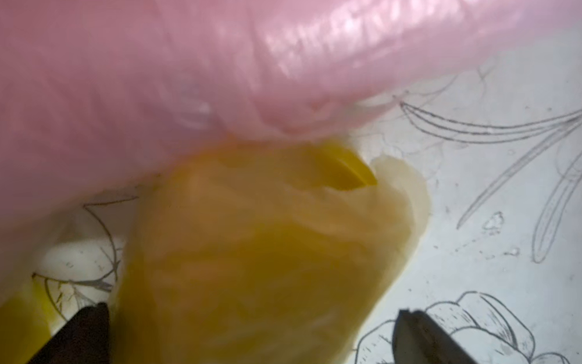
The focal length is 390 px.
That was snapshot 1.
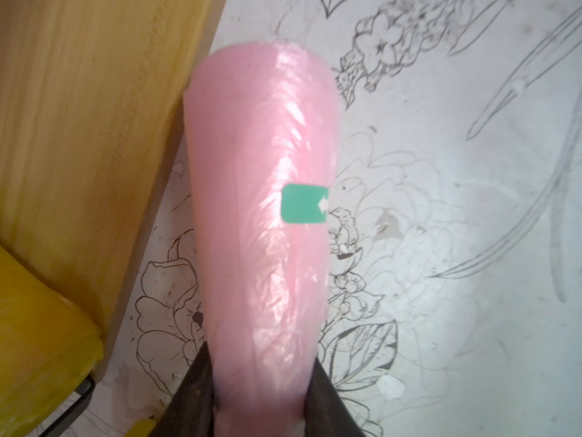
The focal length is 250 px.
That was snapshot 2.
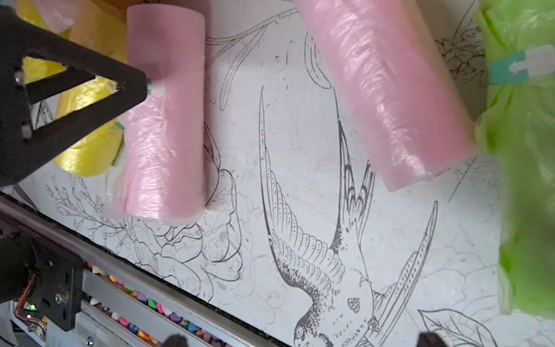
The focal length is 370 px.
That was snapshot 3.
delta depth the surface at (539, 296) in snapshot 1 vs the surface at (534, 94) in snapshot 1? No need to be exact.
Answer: 4 centimeters.
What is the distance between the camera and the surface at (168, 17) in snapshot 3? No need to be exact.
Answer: The surface at (168, 17) in snapshot 3 sits about 24 centimeters away.
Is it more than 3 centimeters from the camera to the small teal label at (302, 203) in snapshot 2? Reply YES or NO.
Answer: YES
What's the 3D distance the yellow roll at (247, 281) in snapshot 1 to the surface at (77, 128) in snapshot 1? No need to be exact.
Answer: They're about 4 centimeters apart.
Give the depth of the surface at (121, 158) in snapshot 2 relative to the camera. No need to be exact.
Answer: The depth is 11 centimeters.
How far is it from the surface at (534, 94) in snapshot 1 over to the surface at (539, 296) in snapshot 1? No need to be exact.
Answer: Just about 7 centimeters.
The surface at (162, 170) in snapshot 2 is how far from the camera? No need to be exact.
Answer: 12 centimeters.
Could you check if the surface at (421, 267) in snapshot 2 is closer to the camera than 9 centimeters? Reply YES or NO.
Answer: NO
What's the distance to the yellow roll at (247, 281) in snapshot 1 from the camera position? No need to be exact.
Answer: It's roughly 7 centimeters from the lens.
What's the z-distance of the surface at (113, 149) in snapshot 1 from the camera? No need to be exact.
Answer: About 6 centimeters.
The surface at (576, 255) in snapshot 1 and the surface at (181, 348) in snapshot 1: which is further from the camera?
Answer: The surface at (576, 255) in snapshot 1 is the more distant one.
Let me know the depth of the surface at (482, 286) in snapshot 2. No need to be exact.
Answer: Roughly 12 centimeters.
